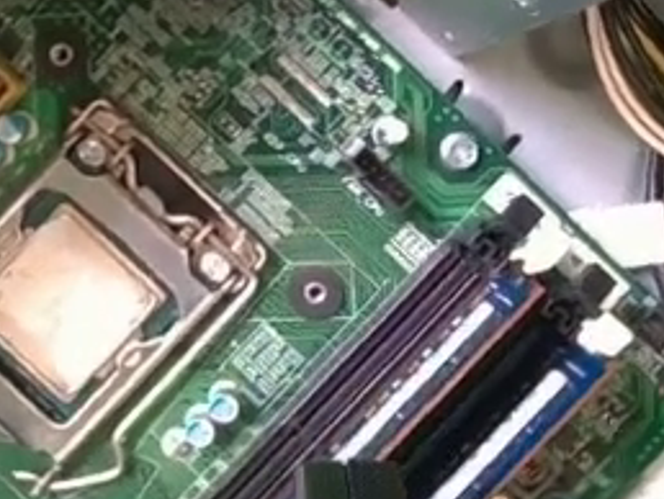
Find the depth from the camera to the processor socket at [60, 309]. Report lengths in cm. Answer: 21.4 cm
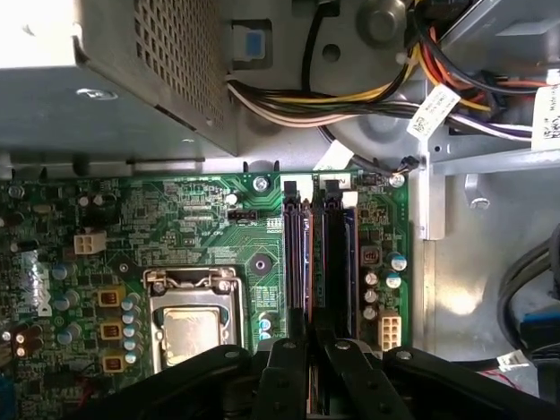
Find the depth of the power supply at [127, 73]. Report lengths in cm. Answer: 5.9 cm
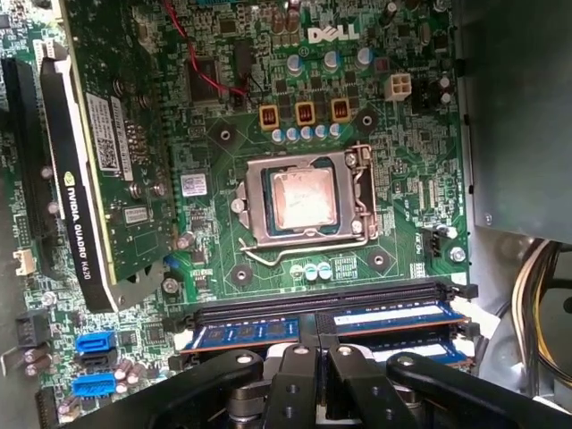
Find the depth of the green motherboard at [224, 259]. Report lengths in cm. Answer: 19.2 cm
